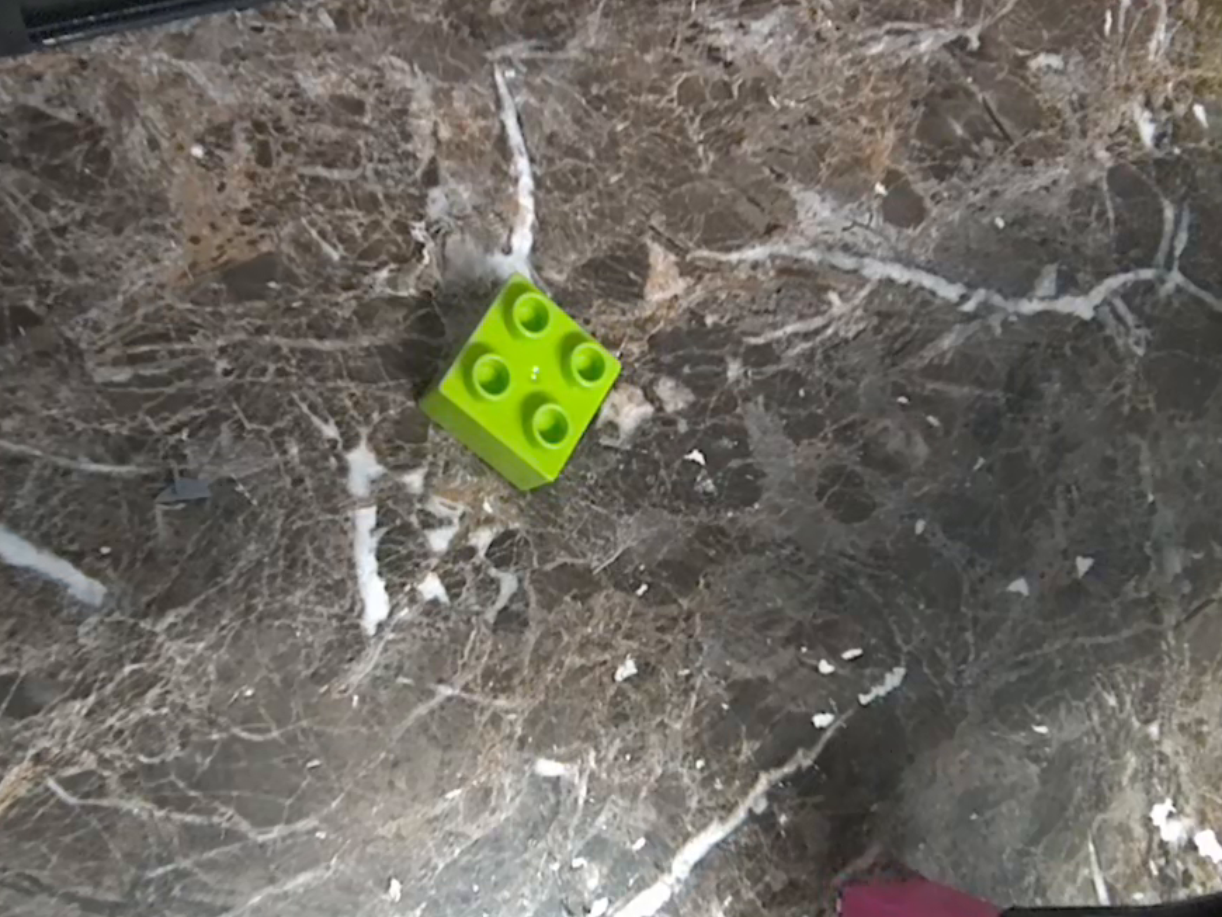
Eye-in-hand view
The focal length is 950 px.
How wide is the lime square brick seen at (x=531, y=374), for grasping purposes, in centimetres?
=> 3.1 cm
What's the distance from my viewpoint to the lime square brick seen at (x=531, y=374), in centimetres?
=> 20.6 cm
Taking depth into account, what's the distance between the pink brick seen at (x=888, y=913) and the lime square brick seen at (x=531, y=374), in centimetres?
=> 15.5 cm
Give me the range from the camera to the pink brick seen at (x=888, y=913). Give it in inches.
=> 9.4 in
